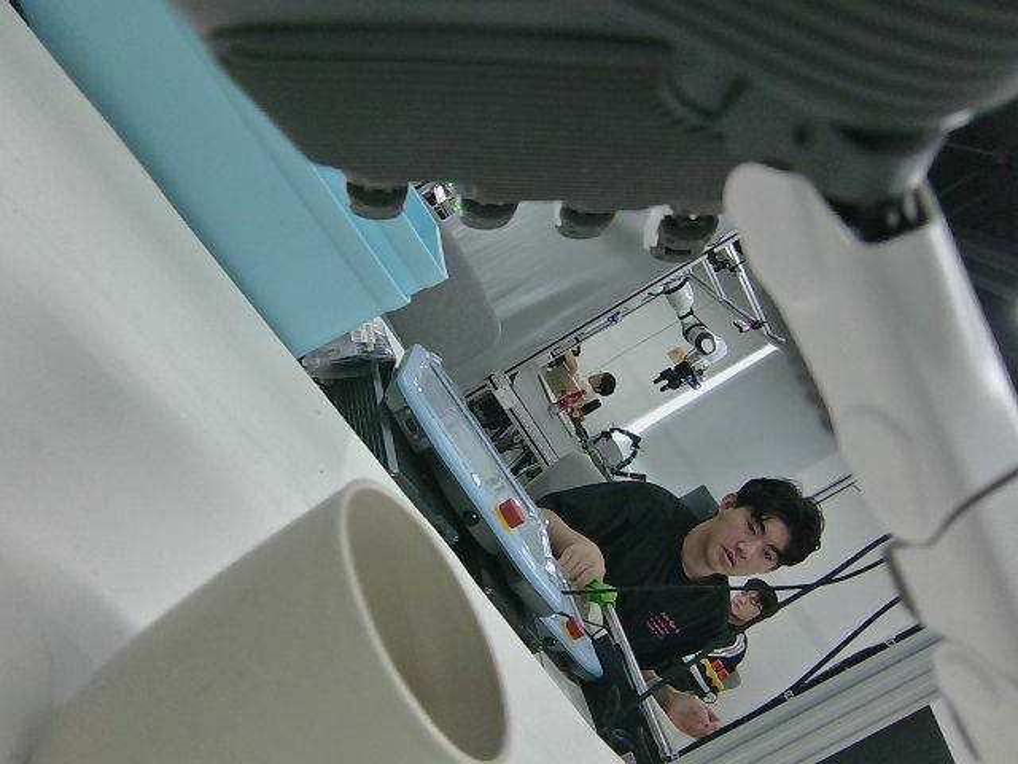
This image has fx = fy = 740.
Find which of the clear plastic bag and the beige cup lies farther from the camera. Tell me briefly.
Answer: Probably the clear plastic bag.
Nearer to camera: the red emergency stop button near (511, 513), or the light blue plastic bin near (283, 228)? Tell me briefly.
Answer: The light blue plastic bin is closest.
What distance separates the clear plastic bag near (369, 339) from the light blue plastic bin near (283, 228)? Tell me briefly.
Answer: It's about 30.4 cm.
